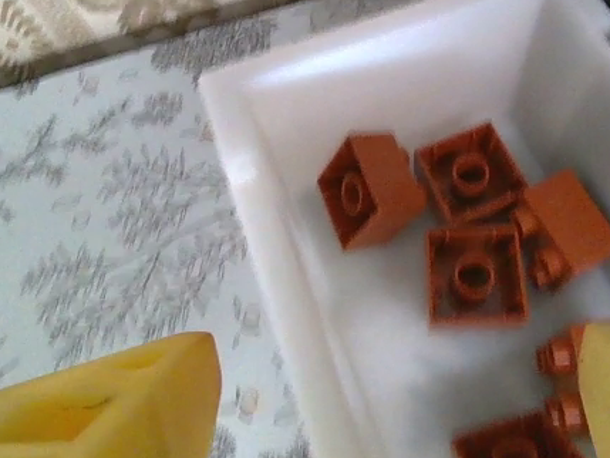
To bring the brown lego at pixel (477, 280) over to the white square plastic tray at pixel (521, 49), does the robot need to move it down or up in the image?

up

Can you say whether moving the gripper left would take it away from the brown lego at pixel (477, 280)?

Yes.

Which way, left or right, should the brown lego at pixel (477, 280) be dragged across the image to reach the small reddish-brown plastic brick at pixel (373, 194)?

left

Relative to the white square plastic tray at pixel (521, 49), is the gripper positioned on the left or the right in this image?

left

